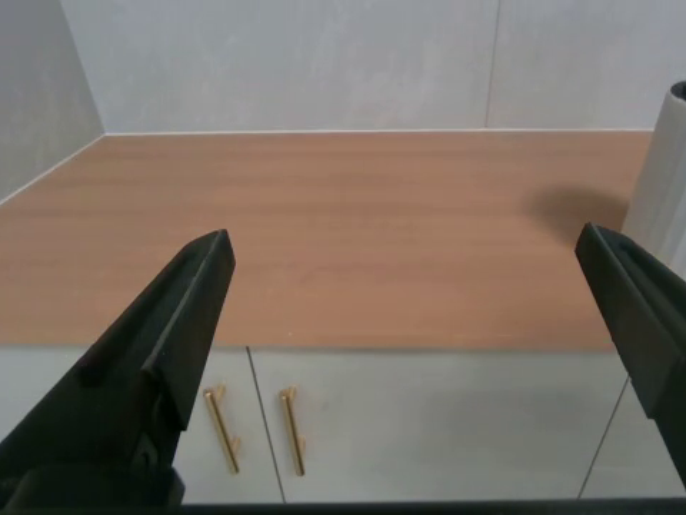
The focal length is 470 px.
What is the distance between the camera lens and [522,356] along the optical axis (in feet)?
1.482

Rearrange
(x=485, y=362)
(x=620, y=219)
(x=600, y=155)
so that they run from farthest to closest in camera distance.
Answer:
(x=600, y=155)
(x=620, y=219)
(x=485, y=362)

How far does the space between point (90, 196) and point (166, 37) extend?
338mm

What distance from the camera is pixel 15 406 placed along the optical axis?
544mm

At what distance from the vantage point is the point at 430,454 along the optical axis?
0.568 m

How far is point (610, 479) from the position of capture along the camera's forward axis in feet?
1.945

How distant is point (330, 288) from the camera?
51.4cm

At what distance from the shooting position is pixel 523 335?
437 millimetres

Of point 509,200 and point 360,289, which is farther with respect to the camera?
point 509,200

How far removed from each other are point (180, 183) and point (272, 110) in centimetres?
26.7

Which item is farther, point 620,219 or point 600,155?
point 600,155

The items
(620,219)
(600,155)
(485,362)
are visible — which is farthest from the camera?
(600,155)

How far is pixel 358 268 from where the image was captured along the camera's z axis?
542mm

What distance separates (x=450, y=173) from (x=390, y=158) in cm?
12.0

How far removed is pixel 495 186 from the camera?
2.306ft

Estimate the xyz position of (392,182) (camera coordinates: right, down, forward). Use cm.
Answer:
(7.7, -11.8, 73.2)

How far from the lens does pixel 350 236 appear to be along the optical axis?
60.1 cm

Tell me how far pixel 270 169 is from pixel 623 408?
617 mm

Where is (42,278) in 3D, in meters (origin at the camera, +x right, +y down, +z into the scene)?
(-0.351, 0.024, 0.561)

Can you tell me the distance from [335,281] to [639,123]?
0.770 metres

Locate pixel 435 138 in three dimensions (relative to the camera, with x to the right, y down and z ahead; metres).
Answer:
(0.178, -0.231, 0.895)

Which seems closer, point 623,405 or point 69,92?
point 623,405

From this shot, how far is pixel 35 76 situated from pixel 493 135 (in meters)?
0.814
